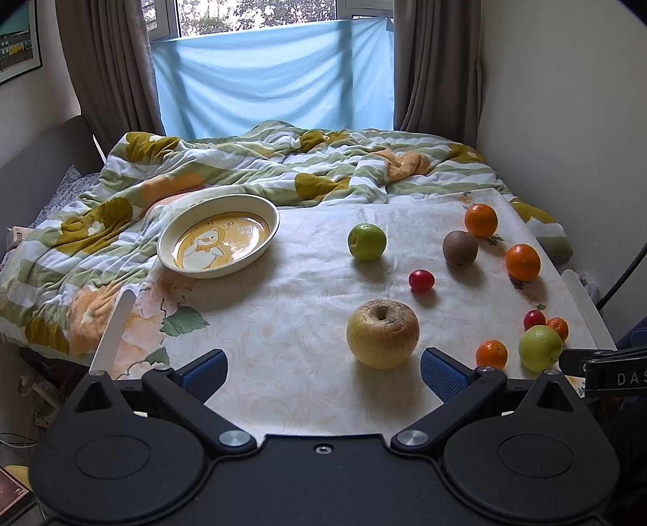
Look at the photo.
(1) Which is nearest the camera out of pixel column 377, row 88 and pixel column 510, row 235?
Solution: pixel column 510, row 235
(2) which one closer to camera, pixel column 368, row 268 or pixel column 254, row 374?
Solution: pixel column 254, row 374
(3) Is the gap between the camera and pixel column 145, row 260 smaller than 170 centimetres?
Solution: yes
